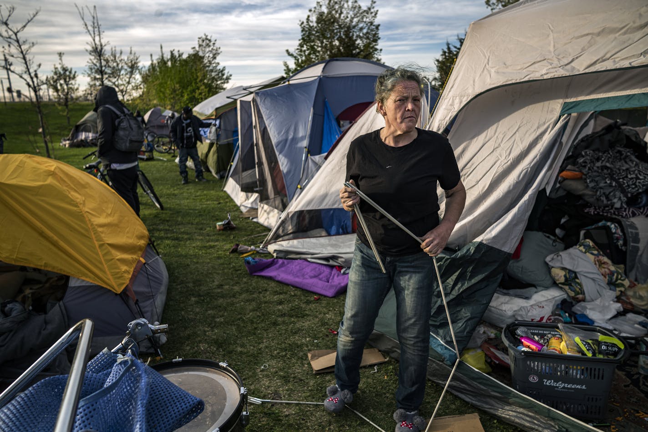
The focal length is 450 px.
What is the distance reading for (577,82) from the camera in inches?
121

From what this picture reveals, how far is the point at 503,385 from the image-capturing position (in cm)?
278

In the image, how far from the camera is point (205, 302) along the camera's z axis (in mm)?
4430

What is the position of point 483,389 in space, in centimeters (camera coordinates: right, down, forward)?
(102, 111, 287)

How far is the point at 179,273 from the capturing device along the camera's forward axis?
5137 millimetres

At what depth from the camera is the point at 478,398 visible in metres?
2.91

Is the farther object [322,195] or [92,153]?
[92,153]

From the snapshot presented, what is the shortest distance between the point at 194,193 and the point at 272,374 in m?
7.14

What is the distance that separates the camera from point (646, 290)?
3.78 metres

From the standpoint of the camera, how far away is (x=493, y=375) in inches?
123

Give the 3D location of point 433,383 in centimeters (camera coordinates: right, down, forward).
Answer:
(76, 117, 313)

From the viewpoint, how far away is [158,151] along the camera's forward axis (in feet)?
62.2

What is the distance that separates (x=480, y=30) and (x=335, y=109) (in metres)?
3.72

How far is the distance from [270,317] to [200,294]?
0.92 metres

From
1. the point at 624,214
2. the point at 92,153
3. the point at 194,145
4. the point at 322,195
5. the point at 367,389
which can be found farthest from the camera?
the point at 194,145

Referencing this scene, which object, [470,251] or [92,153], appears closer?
[470,251]

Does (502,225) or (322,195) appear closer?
(502,225)

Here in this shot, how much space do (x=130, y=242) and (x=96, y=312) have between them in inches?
27.9

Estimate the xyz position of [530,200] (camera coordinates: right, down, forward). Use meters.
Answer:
(1.45, -0.11, 3.15)

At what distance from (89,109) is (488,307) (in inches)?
1721

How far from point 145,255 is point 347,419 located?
2707 mm

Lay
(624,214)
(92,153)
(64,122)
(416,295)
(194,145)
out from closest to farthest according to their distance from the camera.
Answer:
1. (416,295)
2. (624,214)
3. (92,153)
4. (194,145)
5. (64,122)

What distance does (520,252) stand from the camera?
388cm
